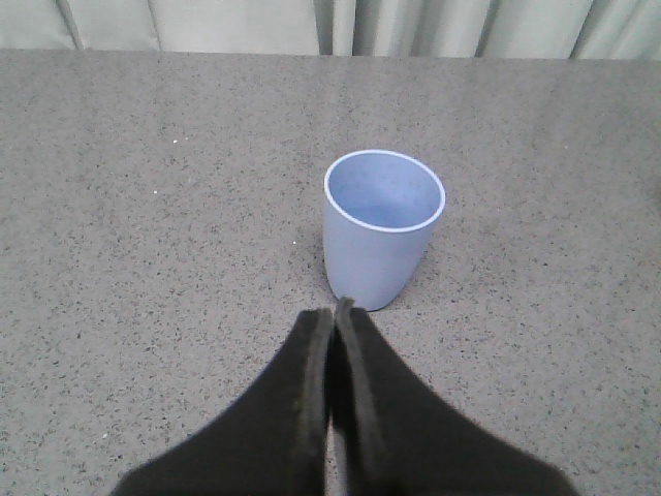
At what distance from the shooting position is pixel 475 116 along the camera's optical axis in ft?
1.917

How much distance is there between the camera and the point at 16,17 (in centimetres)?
56.8

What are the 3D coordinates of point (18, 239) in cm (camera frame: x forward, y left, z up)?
(40.1, 24.6, -1.1)

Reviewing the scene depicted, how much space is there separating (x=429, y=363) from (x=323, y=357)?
11.04 inches

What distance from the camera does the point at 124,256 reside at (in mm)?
399

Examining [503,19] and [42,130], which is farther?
[503,19]

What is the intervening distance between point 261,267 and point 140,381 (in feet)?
0.397

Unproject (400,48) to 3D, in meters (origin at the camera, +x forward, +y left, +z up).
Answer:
(0.681, -0.092, 0.237)

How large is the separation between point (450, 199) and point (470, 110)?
16.4 cm

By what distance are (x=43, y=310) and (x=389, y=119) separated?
382 millimetres

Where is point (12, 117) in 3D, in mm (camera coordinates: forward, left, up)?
(507, 316, 107)

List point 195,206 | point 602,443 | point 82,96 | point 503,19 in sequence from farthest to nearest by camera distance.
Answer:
point 503,19 → point 82,96 → point 195,206 → point 602,443

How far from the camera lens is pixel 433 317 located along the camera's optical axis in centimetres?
38.5

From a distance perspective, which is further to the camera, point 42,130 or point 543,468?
point 42,130

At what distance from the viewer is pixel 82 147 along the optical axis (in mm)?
484

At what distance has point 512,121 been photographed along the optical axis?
58.3cm

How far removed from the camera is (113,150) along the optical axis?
48.6 centimetres

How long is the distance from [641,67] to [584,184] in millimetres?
315

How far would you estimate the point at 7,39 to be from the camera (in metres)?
0.586

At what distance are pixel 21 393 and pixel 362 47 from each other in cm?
55.0

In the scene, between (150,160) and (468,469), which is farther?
(150,160)

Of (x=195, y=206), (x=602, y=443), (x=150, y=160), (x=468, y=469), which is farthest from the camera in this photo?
(x=150, y=160)

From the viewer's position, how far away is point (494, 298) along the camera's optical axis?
1.323 ft
